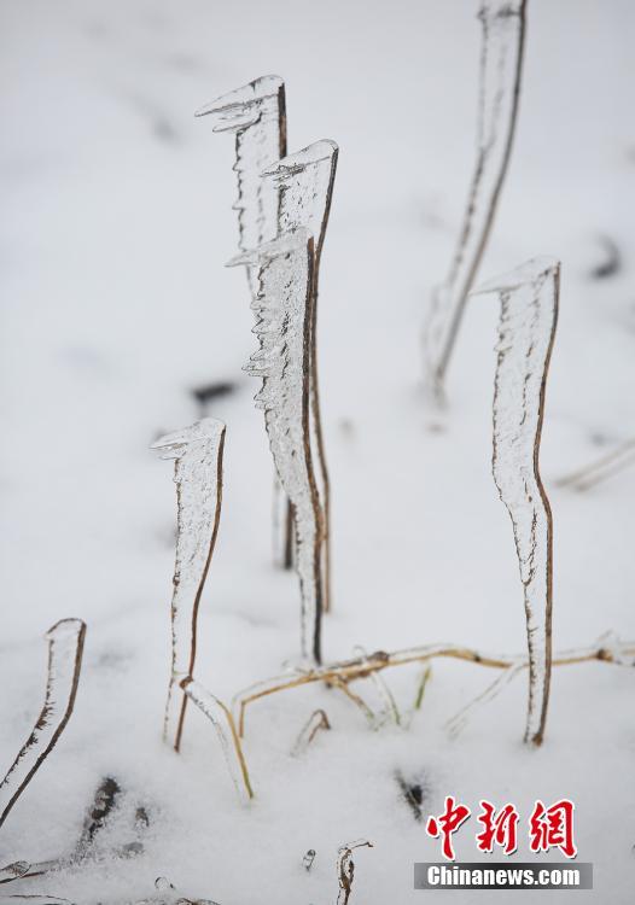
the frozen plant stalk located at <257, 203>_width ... 14 mm
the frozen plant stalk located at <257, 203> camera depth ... 301 mm
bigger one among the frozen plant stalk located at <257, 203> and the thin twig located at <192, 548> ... The frozen plant stalk
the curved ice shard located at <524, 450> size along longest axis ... 135 mm
